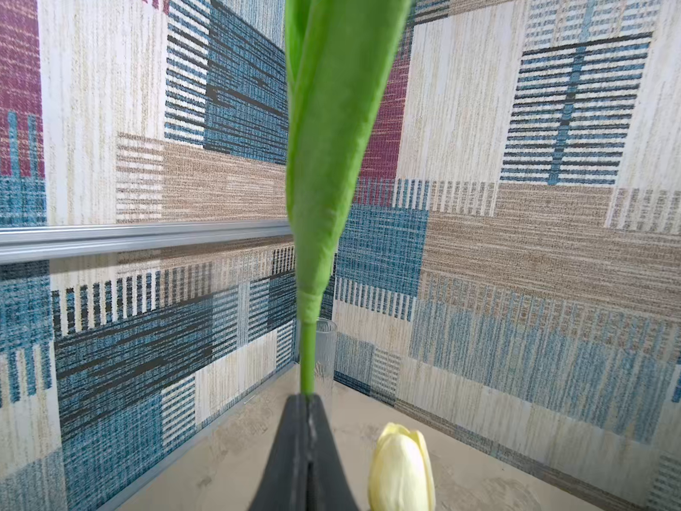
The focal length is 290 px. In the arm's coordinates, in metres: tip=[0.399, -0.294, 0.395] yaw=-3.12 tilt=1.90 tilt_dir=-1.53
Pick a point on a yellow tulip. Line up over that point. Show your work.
Yellow tulip: at (399, 485)
Going straight down, the gripper lands at: (300, 412)
Error right in the picture ≈ 0.056 m
Error up in the picture ≈ 0.044 m (as if seen from straight overhead; perspective puts the point's pixel below the landing spot)
Picture right, in the arm's axes = (cos(yaw), sin(yaw)) = (cos(-3.12), sin(-3.12)) = (-1.000, -0.022)
Picture up, in the arm's axes = (-sin(yaw), cos(yaw)) = (0.022, -1.000)
Move = error right × picture right + error up × picture up = 0.056 × (-1.000, -0.022) + 0.044 × (0.022, -1.000) = (-0.055, -0.045) m
Goal = tip + move = (0.399, -0.294) + (-0.055, -0.045) = (0.344, -0.339) m
Length of the move = √((-0.055)² + (-0.045)²) = 0.071 m
Lined up already (within 0.02 m)? 0.071 ≥ 0.02, so no
